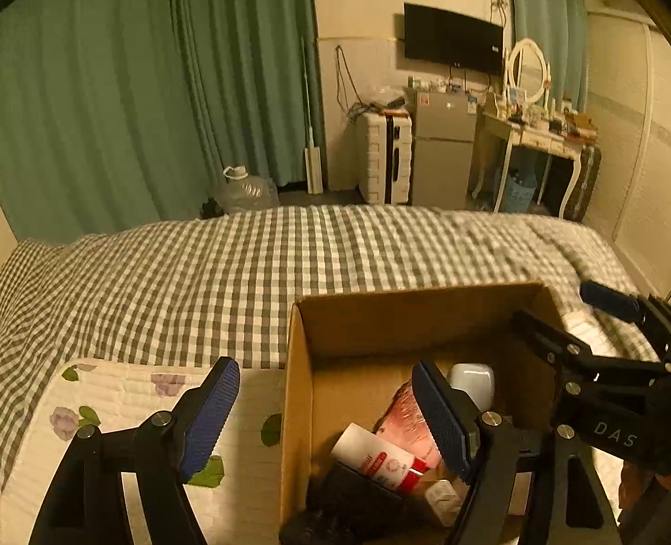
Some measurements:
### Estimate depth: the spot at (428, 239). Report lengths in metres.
0.387

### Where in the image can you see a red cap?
(415, 475)

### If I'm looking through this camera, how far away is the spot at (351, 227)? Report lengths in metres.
0.407

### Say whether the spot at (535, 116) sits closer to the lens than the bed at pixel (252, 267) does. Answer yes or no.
No

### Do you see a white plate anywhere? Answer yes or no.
No

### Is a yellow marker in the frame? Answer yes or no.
No

